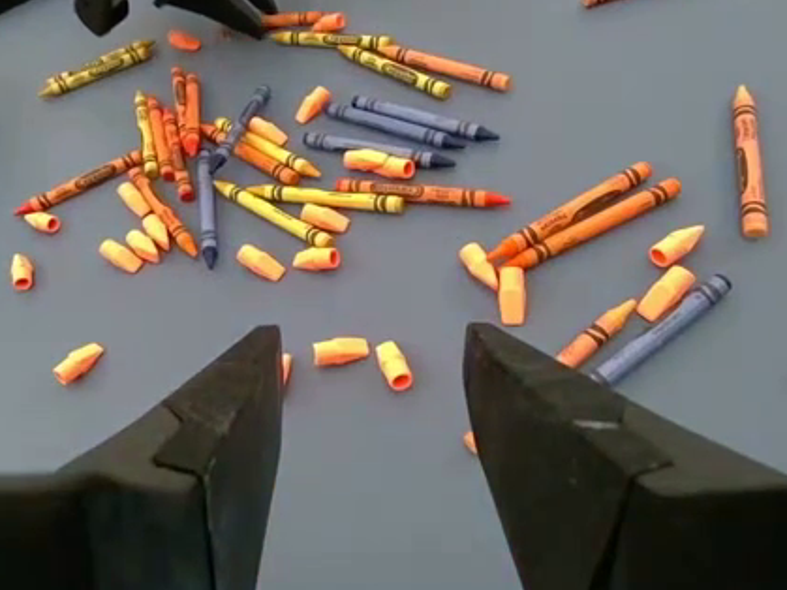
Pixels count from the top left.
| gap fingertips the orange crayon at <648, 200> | 224 mm. |
